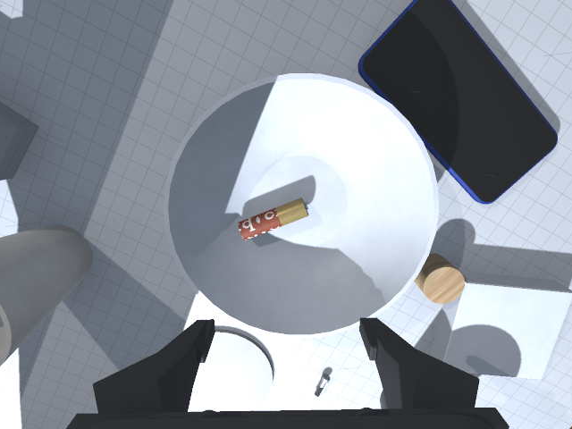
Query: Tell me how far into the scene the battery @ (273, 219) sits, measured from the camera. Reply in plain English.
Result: The camera is 232 mm from the battery @ (273, 219).
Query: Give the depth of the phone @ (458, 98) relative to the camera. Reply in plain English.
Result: It's 221 mm away.
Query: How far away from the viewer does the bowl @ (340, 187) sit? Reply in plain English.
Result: About 241 mm from the camera.
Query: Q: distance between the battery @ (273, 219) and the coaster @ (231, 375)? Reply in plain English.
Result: I'd say 152 mm.
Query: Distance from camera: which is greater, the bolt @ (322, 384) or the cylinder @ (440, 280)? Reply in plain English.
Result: Farther: the bolt
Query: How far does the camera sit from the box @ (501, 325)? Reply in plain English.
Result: It's roughly 254 mm from the lens.
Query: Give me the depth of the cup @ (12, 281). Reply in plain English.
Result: Its depth is about 179 mm.
